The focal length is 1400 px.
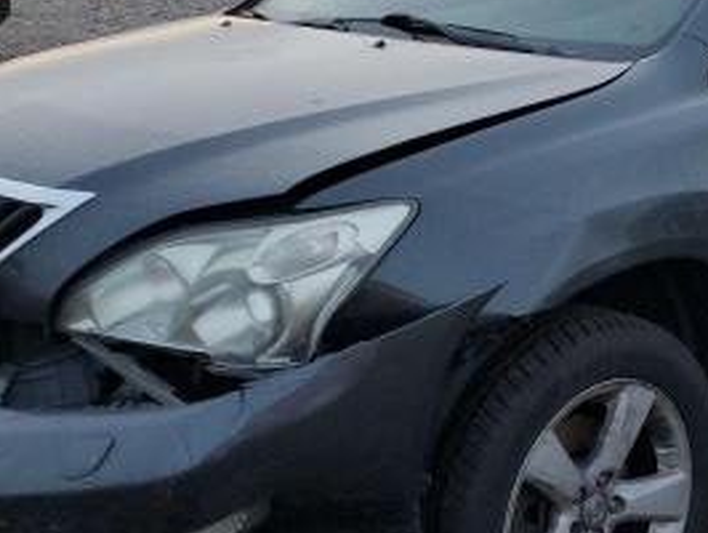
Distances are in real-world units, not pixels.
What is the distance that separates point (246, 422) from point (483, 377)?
1.56 ft

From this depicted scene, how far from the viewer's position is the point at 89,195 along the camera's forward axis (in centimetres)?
246

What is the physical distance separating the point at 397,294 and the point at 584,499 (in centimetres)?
65

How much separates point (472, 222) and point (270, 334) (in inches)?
15.9

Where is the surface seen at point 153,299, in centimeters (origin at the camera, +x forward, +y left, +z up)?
(237, 33, -6)

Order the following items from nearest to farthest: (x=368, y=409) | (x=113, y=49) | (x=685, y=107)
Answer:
1. (x=368, y=409)
2. (x=685, y=107)
3. (x=113, y=49)

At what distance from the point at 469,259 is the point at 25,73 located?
1.34 meters

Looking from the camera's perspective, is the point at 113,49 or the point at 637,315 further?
the point at 113,49

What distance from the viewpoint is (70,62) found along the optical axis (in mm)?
3332

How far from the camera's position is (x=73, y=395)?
95.9 inches

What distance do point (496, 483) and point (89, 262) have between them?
2.61 ft

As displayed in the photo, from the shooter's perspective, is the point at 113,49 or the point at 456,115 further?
the point at 113,49

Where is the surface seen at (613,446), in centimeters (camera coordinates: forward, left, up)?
(270, -51, -35)

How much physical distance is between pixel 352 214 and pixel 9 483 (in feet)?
2.30

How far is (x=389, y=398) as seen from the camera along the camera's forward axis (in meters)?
2.35

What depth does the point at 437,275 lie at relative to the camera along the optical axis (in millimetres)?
2375

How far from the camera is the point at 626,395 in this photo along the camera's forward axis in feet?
8.81

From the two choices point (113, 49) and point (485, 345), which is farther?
point (113, 49)

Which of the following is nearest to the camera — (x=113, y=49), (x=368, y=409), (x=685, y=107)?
(x=368, y=409)

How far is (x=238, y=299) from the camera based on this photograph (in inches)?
92.1

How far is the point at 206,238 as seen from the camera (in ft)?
7.82

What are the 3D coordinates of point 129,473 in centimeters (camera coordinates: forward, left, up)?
(227, 35, -33)

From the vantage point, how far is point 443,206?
7.95 feet
